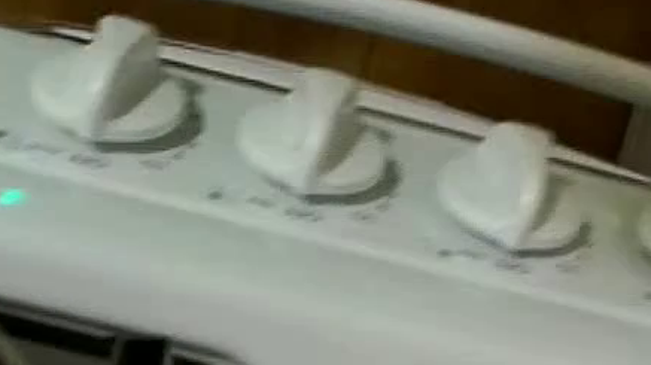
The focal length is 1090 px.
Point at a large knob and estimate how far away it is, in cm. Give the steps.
Pixel: (501, 188)
Opposite edges: (453, 218), (555, 176)
Span in the image = sqrt((555 - 453)**2 + (218 - 176)**2) = 110 px
Real span ~ 3.4 cm
Distance from the camera = focal length * real span / span in the image = 1090 * 3.4 / 110 = 33.7 cm
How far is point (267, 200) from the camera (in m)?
0.349
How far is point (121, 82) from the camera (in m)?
0.347
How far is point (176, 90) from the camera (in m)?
0.371
